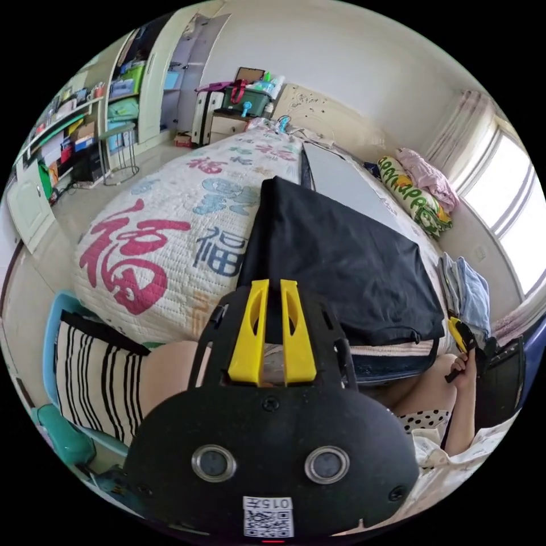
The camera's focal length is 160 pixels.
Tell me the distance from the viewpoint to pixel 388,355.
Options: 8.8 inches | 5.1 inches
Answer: 8.8 inches
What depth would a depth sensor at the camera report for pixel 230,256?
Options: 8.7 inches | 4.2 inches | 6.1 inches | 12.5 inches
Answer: 8.7 inches
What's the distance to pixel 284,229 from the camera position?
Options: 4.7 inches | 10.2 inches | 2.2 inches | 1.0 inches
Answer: 10.2 inches
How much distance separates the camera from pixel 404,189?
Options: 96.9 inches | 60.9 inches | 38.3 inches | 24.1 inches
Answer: 38.3 inches
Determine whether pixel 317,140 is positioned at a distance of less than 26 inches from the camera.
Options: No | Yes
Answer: No
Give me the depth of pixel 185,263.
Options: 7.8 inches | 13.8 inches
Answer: 7.8 inches
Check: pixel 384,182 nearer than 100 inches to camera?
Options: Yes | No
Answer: Yes
